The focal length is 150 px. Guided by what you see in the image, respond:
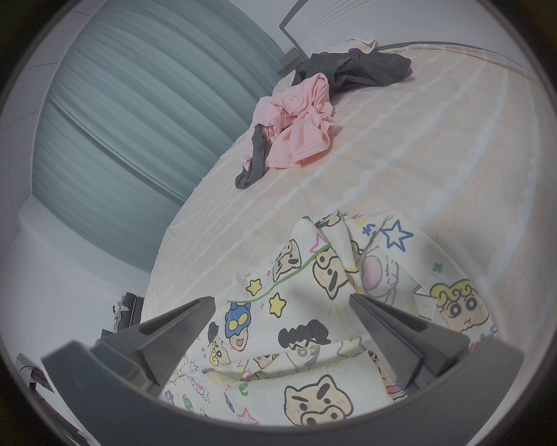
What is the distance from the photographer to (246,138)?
40.3 centimetres

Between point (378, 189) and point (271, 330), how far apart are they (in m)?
0.182

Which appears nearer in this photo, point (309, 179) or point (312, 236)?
point (312, 236)

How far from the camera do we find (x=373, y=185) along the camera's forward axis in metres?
0.150

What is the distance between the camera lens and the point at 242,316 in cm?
15.6

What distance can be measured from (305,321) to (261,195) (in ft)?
0.799

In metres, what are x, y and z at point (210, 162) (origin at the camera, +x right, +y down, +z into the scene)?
(-0.663, -0.590, 1.334)

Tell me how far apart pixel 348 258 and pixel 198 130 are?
5.042 feet

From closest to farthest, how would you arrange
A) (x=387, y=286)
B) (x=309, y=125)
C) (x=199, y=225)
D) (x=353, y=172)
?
(x=387, y=286) < (x=353, y=172) < (x=309, y=125) < (x=199, y=225)

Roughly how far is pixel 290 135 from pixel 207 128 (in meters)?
1.284

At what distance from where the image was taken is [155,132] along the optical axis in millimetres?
992

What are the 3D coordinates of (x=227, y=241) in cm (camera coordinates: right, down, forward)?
(-10.5, 3.8, 30.3)

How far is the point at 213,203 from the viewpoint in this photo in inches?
20.59

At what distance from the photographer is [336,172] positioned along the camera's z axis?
0.198 m

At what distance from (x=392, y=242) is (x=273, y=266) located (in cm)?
12.9

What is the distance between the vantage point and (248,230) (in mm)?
270

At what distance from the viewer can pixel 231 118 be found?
1146 mm

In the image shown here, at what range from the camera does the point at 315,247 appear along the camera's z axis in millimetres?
130

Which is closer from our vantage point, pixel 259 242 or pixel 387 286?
pixel 387 286

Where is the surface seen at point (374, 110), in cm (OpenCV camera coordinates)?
(17.8, -20.8, 20.6)

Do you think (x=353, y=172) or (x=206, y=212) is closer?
(x=353, y=172)

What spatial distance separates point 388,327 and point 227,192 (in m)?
0.490

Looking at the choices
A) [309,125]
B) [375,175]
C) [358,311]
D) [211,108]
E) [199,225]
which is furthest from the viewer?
[211,108]
